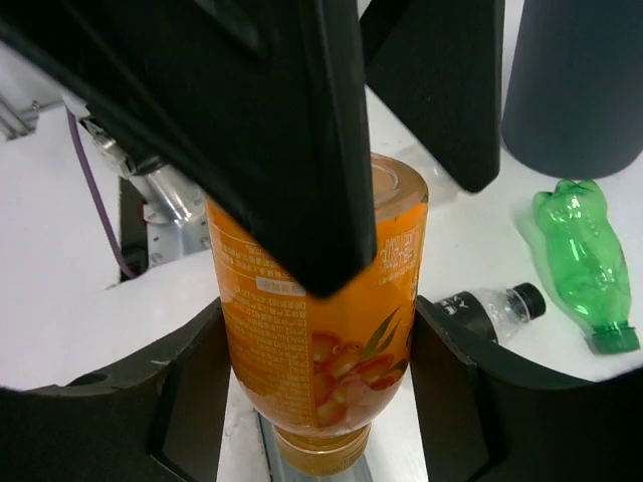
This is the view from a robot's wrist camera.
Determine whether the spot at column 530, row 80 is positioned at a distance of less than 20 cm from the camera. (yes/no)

no

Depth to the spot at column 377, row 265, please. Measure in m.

About 0.098 m.

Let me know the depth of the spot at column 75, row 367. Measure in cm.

Its depth is about 40.3 cm.

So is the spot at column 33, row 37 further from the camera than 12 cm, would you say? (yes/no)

no

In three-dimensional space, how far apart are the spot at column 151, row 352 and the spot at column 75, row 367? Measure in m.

My estimate is 0.392 m.

